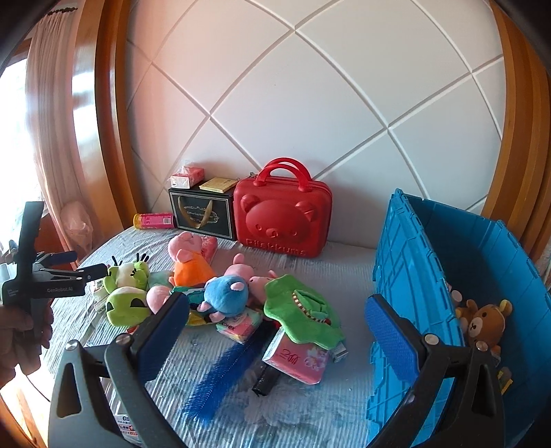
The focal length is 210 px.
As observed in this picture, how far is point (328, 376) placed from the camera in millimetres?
381

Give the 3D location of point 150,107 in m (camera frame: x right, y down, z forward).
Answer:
(-0.537, -0.545, 0.679)

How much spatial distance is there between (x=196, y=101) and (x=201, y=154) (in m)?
0.217

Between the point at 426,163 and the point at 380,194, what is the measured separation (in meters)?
0.204

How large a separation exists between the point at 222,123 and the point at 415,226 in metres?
0.672

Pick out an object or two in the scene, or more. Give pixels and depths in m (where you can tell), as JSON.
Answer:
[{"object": "blue crate", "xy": [413, 275], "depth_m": 0.268}, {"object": "green crocodile plush", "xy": [300, 309], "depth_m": 0.417}, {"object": "teddy bear", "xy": [486, 320]}, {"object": "blue-bodied pig", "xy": [225, 293], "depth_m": 0.412}, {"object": "pink tissue pack", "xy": [295, 358], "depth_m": 0.353}, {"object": "green frog plush", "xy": [125, 275], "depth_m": 0.483}]

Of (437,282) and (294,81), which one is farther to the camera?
(294,81)

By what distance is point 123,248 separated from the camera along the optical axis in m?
0.719

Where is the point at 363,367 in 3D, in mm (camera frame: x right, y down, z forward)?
(205, 310, 388)

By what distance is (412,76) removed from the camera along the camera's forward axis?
40.2cm

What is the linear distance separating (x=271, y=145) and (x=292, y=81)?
23.2 cm

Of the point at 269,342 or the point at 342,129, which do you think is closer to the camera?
the point at 269,342

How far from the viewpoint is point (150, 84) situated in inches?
24.32

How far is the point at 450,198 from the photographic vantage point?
0.561 m

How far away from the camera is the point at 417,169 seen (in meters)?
0.560

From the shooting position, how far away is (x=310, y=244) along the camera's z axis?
644 millimetres

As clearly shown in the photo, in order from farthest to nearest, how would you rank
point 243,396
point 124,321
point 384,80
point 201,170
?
point 201,170 > point 384,80 > point 124,321 > point 243,396

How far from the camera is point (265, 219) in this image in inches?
24.46
